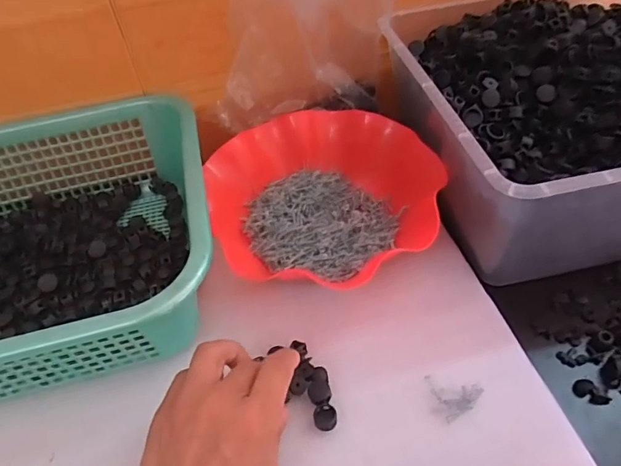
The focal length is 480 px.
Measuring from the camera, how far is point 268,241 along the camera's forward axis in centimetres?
45.3

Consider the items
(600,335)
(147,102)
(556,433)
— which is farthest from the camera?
(147,102)

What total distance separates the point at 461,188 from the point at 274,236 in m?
0.173

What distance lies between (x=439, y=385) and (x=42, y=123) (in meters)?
0.463

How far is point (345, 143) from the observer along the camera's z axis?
51.3 cm

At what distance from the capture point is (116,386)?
0.383 m

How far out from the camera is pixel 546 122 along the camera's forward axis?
1.359 feet

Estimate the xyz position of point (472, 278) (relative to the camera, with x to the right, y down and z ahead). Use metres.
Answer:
(0.145, 0.040, 0.431)

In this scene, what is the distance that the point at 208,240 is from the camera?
13.97 inches

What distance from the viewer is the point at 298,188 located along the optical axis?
0.501 meters

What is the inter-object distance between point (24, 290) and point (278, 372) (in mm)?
280

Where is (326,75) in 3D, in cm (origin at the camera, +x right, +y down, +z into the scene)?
(1.7, -16.0, 49.1)

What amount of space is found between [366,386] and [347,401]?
1.9 cm

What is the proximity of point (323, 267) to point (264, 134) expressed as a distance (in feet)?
0.566

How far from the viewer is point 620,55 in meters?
0.431

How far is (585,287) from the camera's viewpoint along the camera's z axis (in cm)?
42.5

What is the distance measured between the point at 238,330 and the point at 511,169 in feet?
0.854

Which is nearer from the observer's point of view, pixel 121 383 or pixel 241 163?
pixel 121 383

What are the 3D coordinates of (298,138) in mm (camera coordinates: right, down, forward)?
(-13, -101, 521)

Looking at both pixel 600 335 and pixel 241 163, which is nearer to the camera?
pixel 600 335

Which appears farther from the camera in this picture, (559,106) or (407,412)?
(559,106)

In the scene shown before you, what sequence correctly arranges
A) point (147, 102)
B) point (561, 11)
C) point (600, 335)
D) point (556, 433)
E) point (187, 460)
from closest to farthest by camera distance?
point (187, 460), point (556, 433), point (600, 335), point (561, 11), point (147, 102)

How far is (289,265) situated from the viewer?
0.432m
